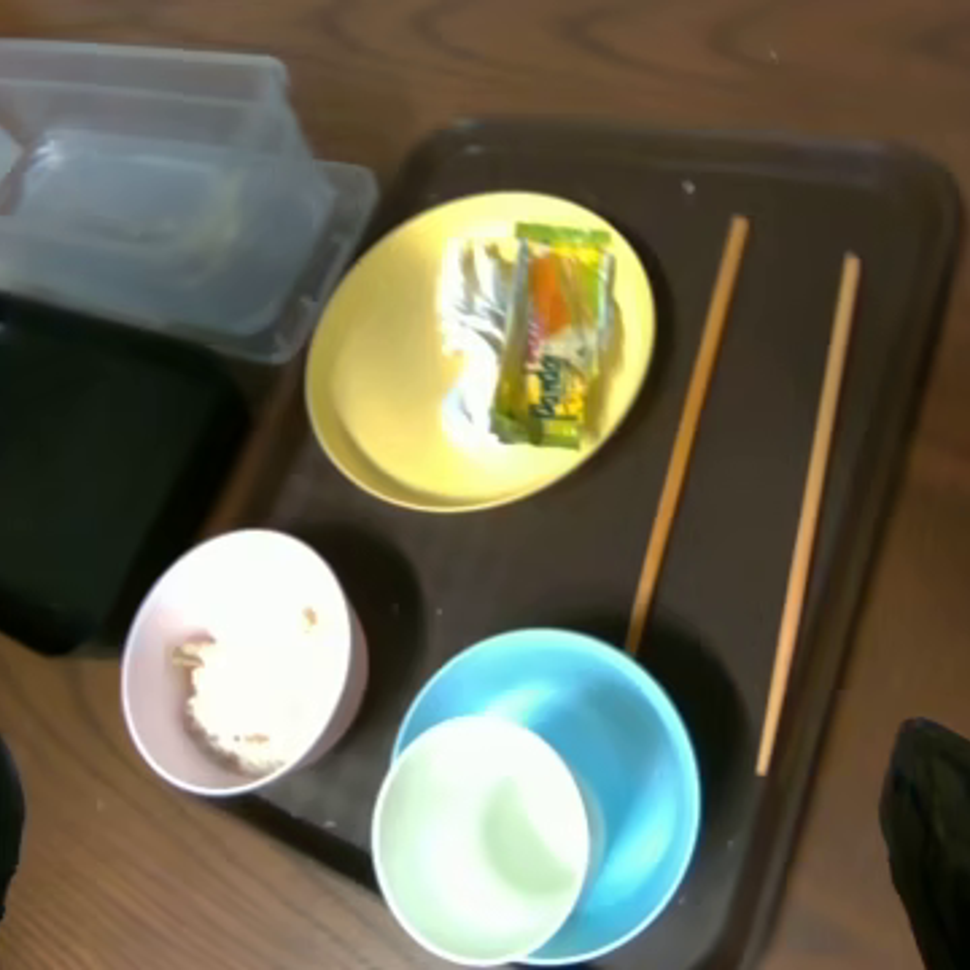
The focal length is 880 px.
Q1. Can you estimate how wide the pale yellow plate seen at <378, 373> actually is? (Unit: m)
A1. About 0.185 m.

